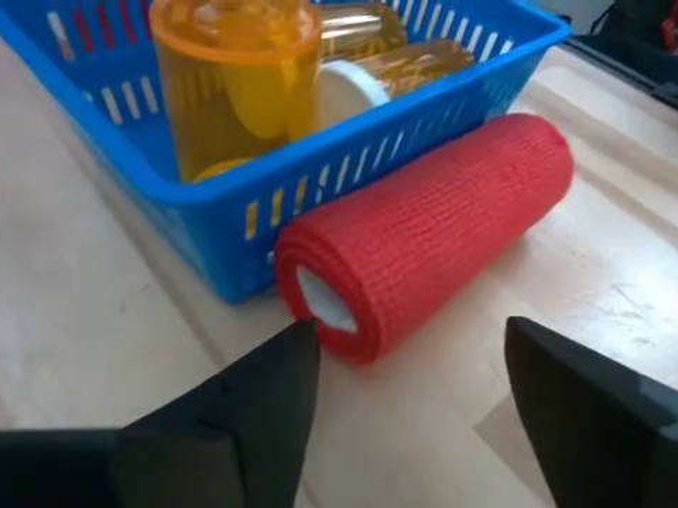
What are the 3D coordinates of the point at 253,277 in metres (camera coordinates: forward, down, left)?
(0.127, 0.006, 0.023)

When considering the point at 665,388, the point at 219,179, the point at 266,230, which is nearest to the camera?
the point at 665,388

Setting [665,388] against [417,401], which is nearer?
[665,388]

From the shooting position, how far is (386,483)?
10.9cm

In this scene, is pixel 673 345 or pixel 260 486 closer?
pixel 260 486

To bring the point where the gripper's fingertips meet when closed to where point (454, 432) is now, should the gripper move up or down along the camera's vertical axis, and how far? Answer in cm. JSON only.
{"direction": "down", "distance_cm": 2.7}

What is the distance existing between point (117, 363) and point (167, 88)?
0.232 ft

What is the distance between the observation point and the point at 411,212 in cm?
11.3

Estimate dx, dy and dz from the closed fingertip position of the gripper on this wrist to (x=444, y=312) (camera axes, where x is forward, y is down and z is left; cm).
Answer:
(3.5, -0.1, -1.4)

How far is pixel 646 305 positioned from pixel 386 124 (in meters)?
0.116

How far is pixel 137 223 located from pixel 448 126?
0.345ft

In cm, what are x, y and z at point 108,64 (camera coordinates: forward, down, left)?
(16.5, -6.6, 8.0)

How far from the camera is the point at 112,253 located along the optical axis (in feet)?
0.482

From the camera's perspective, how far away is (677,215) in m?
0.186

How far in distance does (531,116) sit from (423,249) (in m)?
0.076

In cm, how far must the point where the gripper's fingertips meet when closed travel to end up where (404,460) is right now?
3.2

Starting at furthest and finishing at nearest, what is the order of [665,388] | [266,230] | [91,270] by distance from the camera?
[91,270]
[266,230]
[665,388]

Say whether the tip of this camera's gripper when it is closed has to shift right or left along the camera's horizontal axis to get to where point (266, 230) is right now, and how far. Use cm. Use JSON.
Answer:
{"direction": "left", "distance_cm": 3.7}

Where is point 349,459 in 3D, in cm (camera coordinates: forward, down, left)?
(11.2, 5.1, -0.3)

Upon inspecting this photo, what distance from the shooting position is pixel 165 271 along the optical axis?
0.471 ft

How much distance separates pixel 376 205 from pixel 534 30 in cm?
10.4

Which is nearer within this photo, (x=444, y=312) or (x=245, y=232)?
(x=245, y=232)

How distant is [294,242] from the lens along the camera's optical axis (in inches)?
4.29

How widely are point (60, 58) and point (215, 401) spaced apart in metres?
0.137

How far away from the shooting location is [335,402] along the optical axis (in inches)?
4.78

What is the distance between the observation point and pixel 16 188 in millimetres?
161

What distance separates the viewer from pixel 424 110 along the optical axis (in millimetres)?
121
